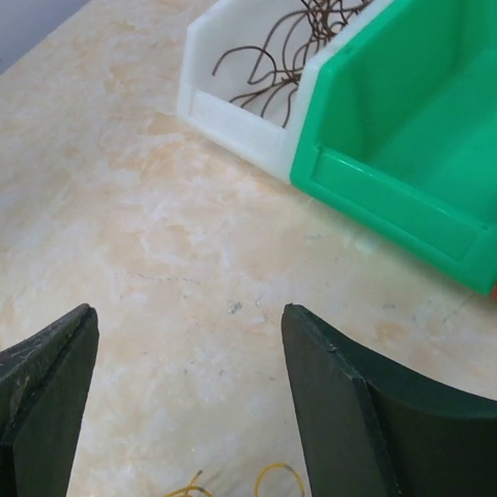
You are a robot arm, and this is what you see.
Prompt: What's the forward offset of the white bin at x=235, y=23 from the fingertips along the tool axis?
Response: That'd be 0.248m.

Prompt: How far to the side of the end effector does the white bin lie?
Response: Looks like 0.027m right.

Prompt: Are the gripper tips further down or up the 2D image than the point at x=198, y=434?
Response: In the 2D image, the gripper tips appear further up.

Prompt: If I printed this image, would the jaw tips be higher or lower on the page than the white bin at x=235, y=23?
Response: The jaw tips are lower in the image.

